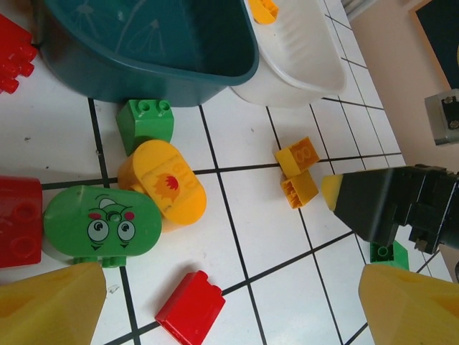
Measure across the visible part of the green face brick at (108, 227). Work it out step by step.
True size ≈ 6.1 cm
Opposite edges: (44, 220), (159, 234)
Size in the image = √((159 - 44)² + (234 - 220)²) = 116 px
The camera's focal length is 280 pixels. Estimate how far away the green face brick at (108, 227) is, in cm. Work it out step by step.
Distance = focal length × true size / size in the image = 280 × 6.1 / 116 = 14.7 cm
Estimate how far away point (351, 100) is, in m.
0.505
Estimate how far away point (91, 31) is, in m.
0.220
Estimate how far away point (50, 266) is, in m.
0.160
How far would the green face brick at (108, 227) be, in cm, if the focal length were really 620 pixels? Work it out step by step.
Distance = focal length × true size / size in the image = 620 × 6.1 / 116 = 32.6 cm
